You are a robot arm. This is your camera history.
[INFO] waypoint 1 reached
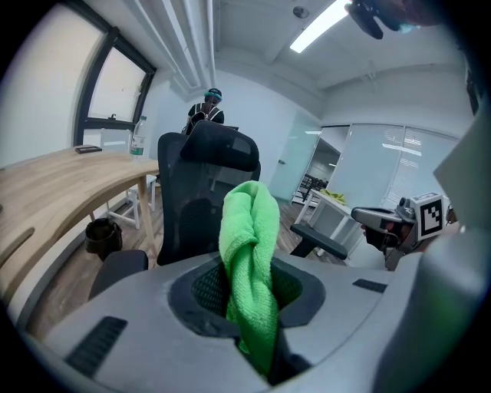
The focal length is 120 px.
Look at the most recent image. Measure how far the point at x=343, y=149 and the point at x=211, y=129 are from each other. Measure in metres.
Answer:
About 2.73 m, straight-line.
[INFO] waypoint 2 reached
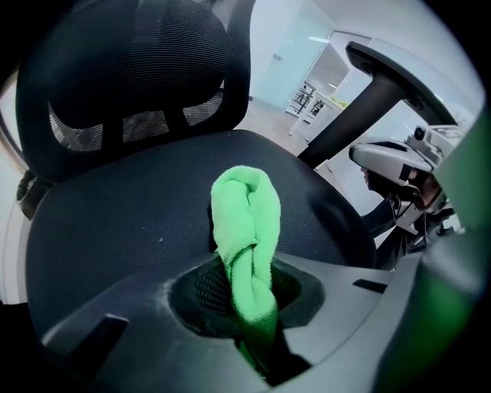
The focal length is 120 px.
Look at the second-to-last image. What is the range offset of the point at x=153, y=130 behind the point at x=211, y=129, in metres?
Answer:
0.89 m behind.
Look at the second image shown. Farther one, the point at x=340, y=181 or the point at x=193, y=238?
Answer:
The more distant is the point at x=340, y=181.
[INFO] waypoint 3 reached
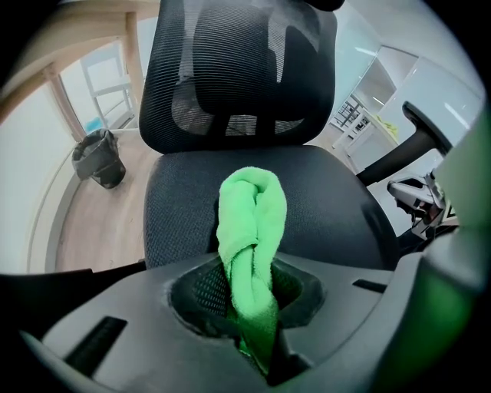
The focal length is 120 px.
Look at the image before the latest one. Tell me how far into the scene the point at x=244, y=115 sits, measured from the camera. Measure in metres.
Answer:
Roughly 0.29 m from the viewpoint.
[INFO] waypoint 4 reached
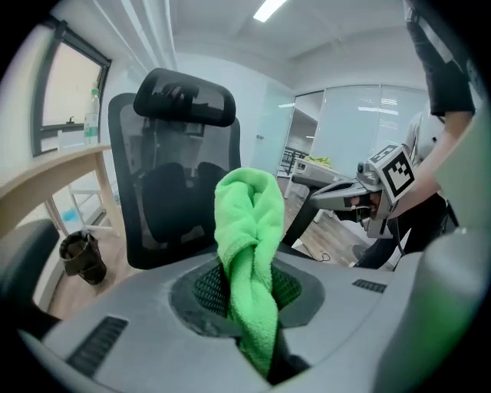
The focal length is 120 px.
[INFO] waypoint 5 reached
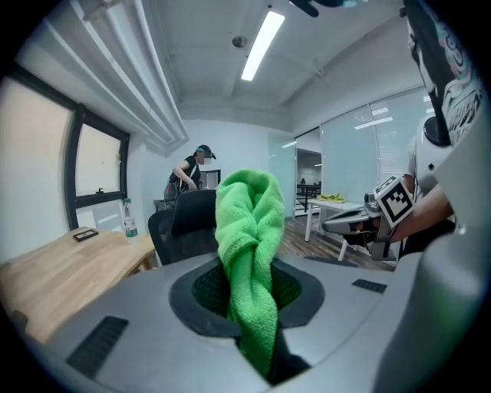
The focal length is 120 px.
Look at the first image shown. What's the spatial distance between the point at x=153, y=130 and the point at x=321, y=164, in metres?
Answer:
Estimated: 4.02 m.
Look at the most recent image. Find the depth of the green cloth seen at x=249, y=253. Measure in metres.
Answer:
Its depth is about 0.09 m.
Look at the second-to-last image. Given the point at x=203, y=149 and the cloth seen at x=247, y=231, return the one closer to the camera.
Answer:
The cloth seen at x=247, y=231 is nearer.
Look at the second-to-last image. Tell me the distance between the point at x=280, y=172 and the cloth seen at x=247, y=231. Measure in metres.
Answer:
I'd say 3.58 m.
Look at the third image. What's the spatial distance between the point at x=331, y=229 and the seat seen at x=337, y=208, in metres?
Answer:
approx 0.05 m
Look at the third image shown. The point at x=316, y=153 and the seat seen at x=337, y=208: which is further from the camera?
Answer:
I think the point at x=316, y=153.
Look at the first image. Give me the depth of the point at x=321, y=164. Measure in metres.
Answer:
Approximately 3.04 m.
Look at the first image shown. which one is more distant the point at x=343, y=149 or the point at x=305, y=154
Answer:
Probably the point at x=305, y=154.
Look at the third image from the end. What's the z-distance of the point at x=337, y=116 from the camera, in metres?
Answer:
About 2.23 m from the camera.
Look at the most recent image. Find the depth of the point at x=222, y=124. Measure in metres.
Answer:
About 2.49 m from the camera.
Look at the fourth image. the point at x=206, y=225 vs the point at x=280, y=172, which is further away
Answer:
The point at x=280, y=172 is farther.
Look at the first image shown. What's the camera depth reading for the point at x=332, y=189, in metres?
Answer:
The depth is 2.04 m.
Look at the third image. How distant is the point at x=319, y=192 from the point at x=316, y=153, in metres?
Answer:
0.15 m
